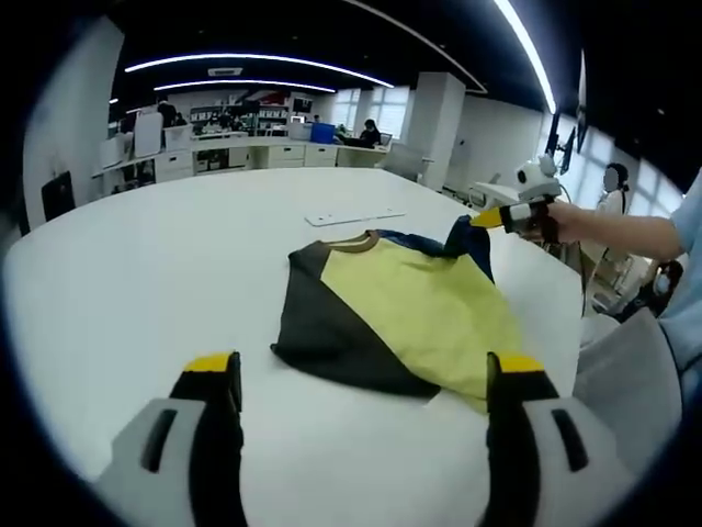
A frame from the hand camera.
From where the picture was taken, the spot at x=211, y=100 is about four thousand eighty-two millimetres away.
From where the picture was taken, the spot at x=305, y=441 is about one hundred fifty-two millimetres away.
Going straight from the spot at x=403, y=432 to the spot at x=461, y=99 covers five thousand eighty millimetres.
The nearer to the camera, of the spot at x=403, y=432 and the spot at x=461, y=99, is the spot at x=403, y=432.
Along the camera's viewing axis, the spot at x=428, y=168 is three thousand nine hundred twenty millimetres out.
Between the spot at x=308, y=438 and the spot at x=309, y=371, the one more in the foreground is the spot at x=308, y=438.
